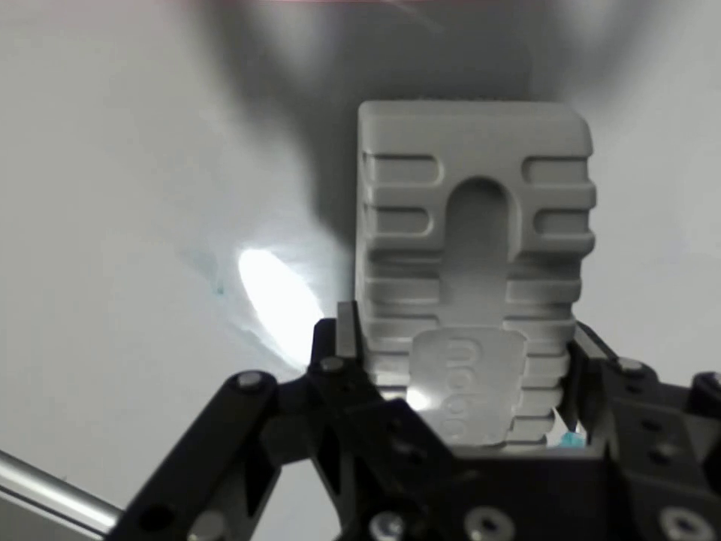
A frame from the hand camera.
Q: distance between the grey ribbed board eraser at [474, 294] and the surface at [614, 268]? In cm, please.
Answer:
10.8 cm.
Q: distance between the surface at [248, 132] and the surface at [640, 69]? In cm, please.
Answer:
12.9 cm.
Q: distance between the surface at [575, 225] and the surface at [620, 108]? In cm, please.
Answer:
7.4 cm.
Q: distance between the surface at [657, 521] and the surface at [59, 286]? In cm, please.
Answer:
18.8 cm.
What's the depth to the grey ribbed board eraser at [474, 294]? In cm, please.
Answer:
13.3 cm.
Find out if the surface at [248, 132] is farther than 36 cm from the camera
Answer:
Nope.
